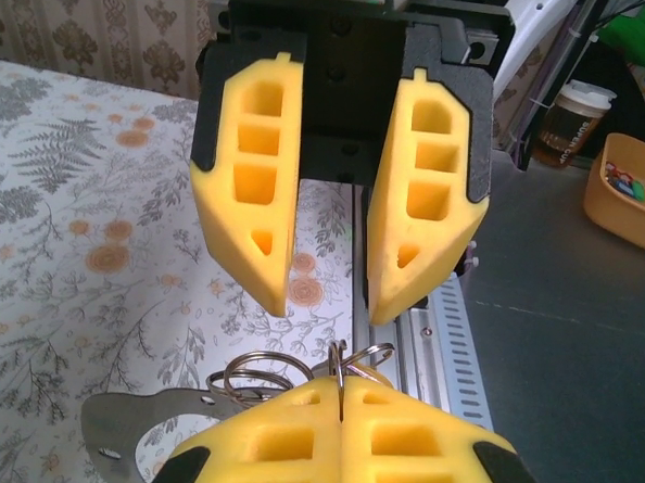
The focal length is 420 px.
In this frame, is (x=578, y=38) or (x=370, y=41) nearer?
(x=370, y=41)

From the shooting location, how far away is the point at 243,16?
125 mm

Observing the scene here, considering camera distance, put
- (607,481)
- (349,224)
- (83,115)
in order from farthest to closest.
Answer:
1. (83,115)
2. (349,224)
3. (607,481)

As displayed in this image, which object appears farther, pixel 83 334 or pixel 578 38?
pixel 578 38

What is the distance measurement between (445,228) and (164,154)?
21.06 inches

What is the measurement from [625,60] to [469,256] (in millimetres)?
1015

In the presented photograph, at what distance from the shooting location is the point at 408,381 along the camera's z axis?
400mm

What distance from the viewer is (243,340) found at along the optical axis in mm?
396

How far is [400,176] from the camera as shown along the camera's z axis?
10.6 centimetres

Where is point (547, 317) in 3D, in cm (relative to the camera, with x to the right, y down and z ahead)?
(26.8, 9.0, 49.2)

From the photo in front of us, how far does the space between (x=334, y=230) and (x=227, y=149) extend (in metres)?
0.423

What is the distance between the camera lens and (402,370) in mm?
409

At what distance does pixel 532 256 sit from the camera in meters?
0.566

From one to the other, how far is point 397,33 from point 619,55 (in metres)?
1.271

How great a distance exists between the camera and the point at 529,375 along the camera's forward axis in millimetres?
430

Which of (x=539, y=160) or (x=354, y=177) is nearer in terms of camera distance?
(x=354, y=177)

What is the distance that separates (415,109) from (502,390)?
38.0 cm

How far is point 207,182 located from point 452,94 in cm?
6.9

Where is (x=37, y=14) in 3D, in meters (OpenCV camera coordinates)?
(-0.445, -0.354, 0.666)

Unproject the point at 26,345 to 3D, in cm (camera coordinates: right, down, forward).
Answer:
(-24.6, 8.7, 35.4)

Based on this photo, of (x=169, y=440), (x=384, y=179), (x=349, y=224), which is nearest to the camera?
(x=384, y=179)

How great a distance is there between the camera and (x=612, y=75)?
1009mm

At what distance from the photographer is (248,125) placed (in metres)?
0.108
